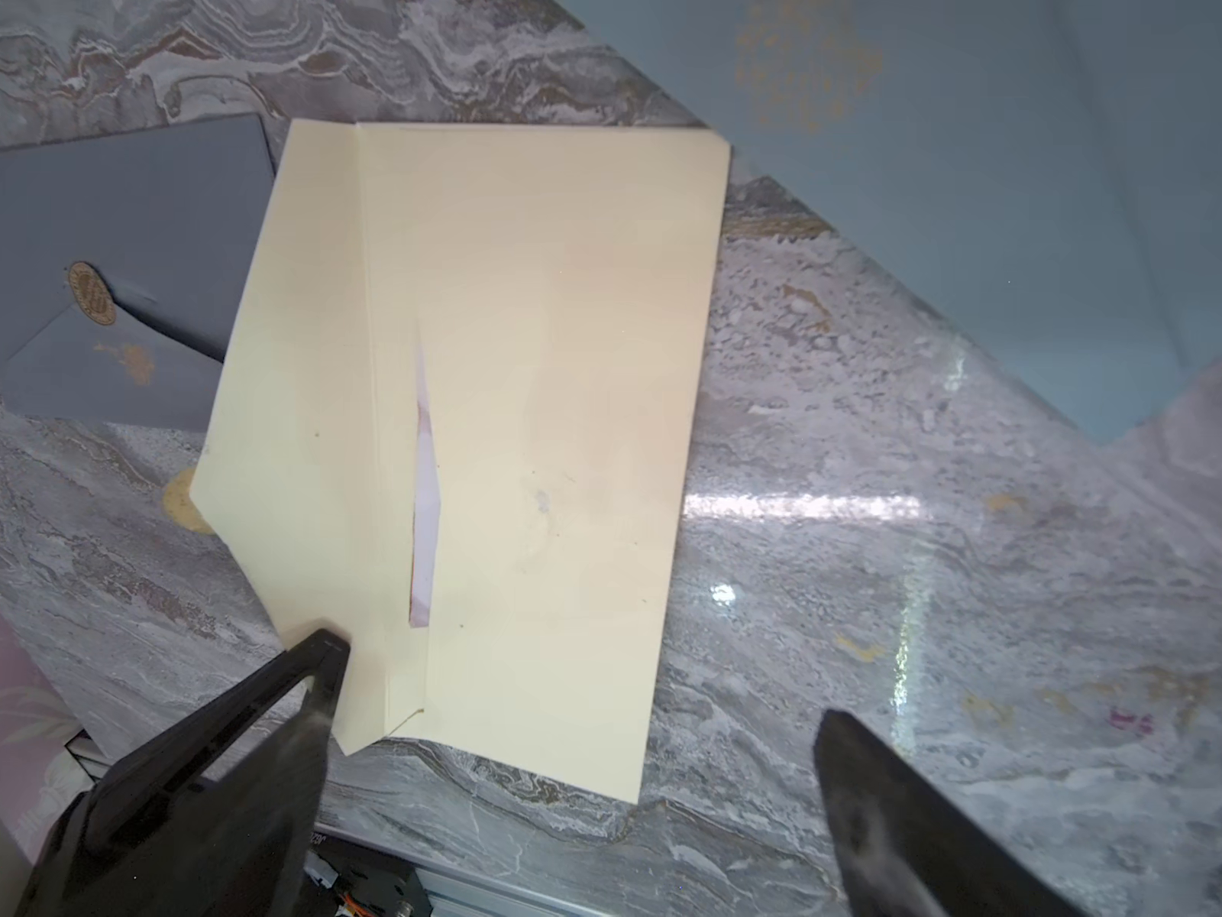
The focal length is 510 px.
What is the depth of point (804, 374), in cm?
14.4
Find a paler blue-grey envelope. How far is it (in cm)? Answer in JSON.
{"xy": [1021, 198], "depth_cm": 11.3}
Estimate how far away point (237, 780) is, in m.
0.076
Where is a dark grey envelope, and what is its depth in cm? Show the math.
Location: (68, 237)
Opposite edges: (77, 141), (118, 423)
Size in the image = √((118 − 77)² + (423 − 141)²) = 285 px
Real size ≈ 11.6 cm
Distance = focal length × real size ÷ size in the image = 510 × 11.6 ÷ 285 = 20.8 cm
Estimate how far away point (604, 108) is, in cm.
13.2
